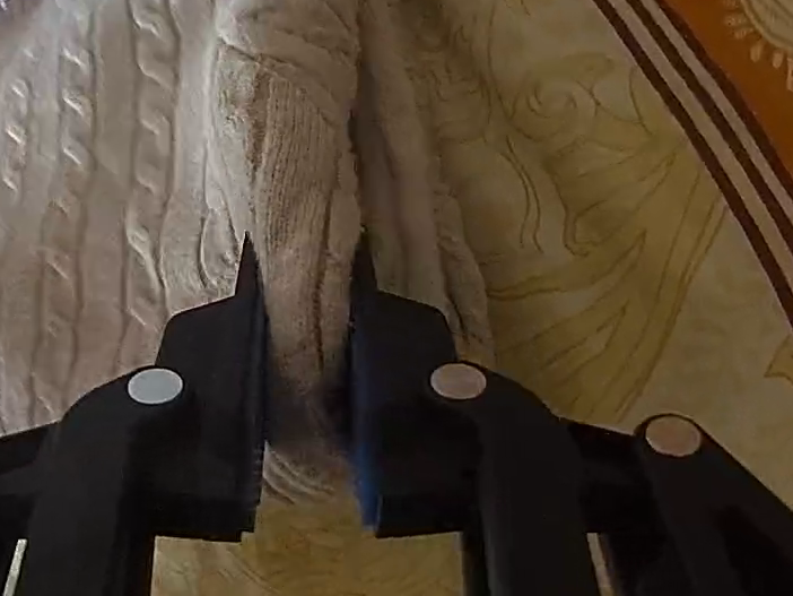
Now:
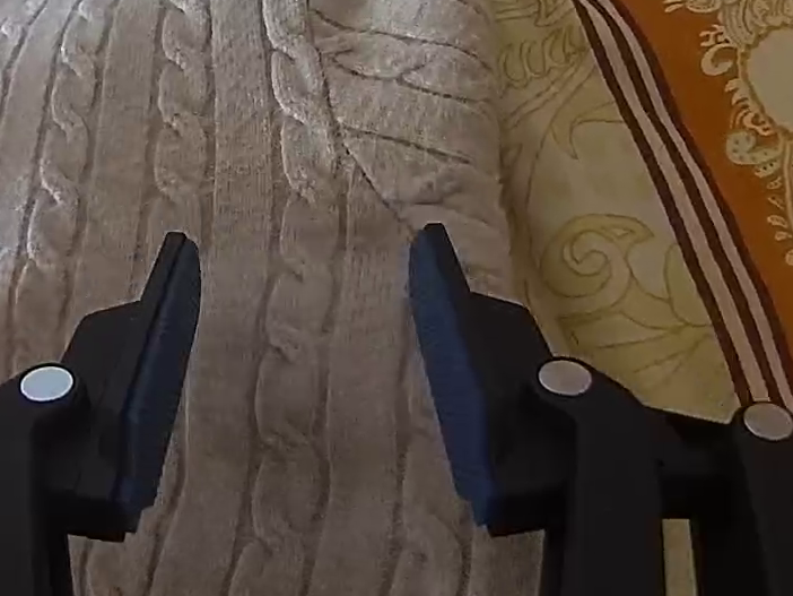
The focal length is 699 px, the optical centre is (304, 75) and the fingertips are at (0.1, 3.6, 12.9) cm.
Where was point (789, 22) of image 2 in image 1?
out of view
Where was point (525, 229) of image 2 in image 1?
[493, 88]
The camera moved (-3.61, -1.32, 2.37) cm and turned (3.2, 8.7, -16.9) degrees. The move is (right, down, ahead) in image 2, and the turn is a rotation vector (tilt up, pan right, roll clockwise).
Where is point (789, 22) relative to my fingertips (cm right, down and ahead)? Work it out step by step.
Same point in image 1: out of view, so can't triangulate
Estimated depth: about 17.7 cm
Right of the camera: about 14.9 cm
Down from the camera: about -1.6 cm
Offset = (right, down, depth) - fingertips = (14.9, -1.6, 17.7) - (0.1, 3.6, 12.9) = (14.8, -5.2, 4.8) cm
Would closing now pinch that exact spot? no
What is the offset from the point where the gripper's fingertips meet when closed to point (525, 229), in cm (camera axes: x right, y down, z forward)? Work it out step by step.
Same point in image 1: (493, 88)
Lens distortion: small
Corrected for the turn = (493, 88) rotated by (-3.2, -8.7, 16.9) degrees = (368, 164)
Disparity in x = 368 - 525 = -157 px
Pixels from centre = 368 - 304 = 64 px
Depth = (focal length * move right - pixels from centre * move ahead) / disparity = (699 * (-3.61) - 64 * 2.37) / (-157) = (-2523.39 - 151.68) / (-157) = -2675.07 / (-157) = 17.0 cm
Right of the camera: about 5.7 cm
Down from the camera: about 3.9 cm
Offset = (right, down, depth) - fingertips = (5.7, 3.9, 17.0) - (0.1, 3.6, 12.9) = (5.6, 0.3, 4.1) cm
Would closing now pinch that exact spot? no
